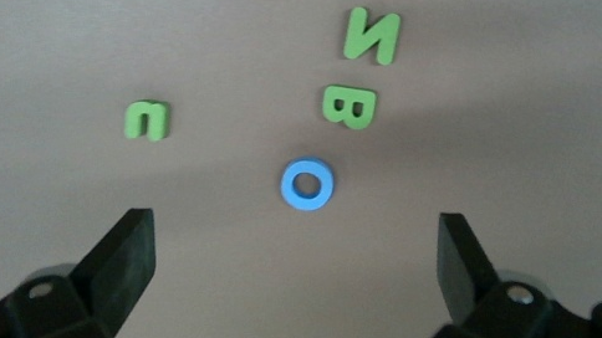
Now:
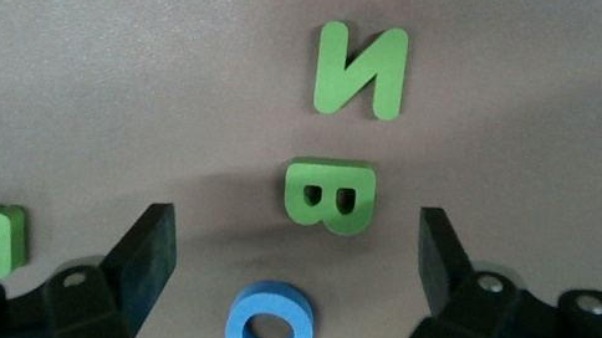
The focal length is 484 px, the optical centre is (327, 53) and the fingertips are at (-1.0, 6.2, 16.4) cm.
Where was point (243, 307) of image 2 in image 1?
[292, 169]
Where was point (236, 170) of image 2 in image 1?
[294, 88]
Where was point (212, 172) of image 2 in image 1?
[280, 88]
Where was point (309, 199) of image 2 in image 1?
[336, 107]
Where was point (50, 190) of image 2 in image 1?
[185, 93]
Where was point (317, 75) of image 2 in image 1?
[347, 37]
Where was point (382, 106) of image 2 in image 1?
[382, 57]
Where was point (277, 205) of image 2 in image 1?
[318, 109]
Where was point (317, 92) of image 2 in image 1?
[346, 47]
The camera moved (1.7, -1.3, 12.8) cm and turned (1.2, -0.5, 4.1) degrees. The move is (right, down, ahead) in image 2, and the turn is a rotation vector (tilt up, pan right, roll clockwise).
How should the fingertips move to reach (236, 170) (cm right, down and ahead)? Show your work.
Match in image 1: (294, 88)
Lens distortion: small
Without the rotation = (294, 88) rotated by (-1.2, 0.5, -4.1) degrees = (301, 100)
Disparity in y = 100 - 170 = -70 px
Pixels from centre = 100 - 53 = 47 px
Depth = (focal length × move down - pixels from centre × move ahead) / disparity = (484 × (-1.3) - 47 × 12.8) / (-70) = (-629.2 - 601.6) / (-70) = -1230.8 / (-70) = 17.6 cm
Right of the camera = (x - centre x) × depth / focal length = (236 - 327) × 17.6 / 484 = -3.3 cm
Down from the camera = (y - centre y) × depth / focal length = (170 - 53) × 17.6 / 484 = 4.3 cm
Offset = (right, down, depth) - fingertips = (-3.3, 4.3, 17.6) - (-1.0, 6.2, 16.4) = (-2.3, -1.9, 1.2) cm
Between the fingers? no
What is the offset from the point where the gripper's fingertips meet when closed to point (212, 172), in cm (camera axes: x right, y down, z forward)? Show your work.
Match in image 1: (280, 88)
Lens distortion: small
Without the rotation = (280, 88) rotated by (-1.2, 0.5, -4.1) degrees = (287, 101)
Disparity in x = 287 - 212 = 75 px
Pixels from centre = 287 - 327 = -40 px
Depth = (focal length × move right - pixels from centre × move ahead) / disparity = (484 × 1.7 - (-40) × 12.8) / 75 = (822.8 - (-512)) / 75 = 1334.8 / 75 = 17.8 cm
Right of the camera = (x - centre x) × depth / focal length = (212 - 327) × 17.8 / 484 = -4.2 cm
Down from the camera = (y - centre y) × depth / focal length = (172 - 53) × 17.8 / 484 = 4.4 cm
Offset = (right, down, depth) - fingertips = (-4.2, 4.4, 17.8) - (-1.0, 6.2, 16.4) = (-3.2, -1.8, 1.4) cm
Between the fingers? no
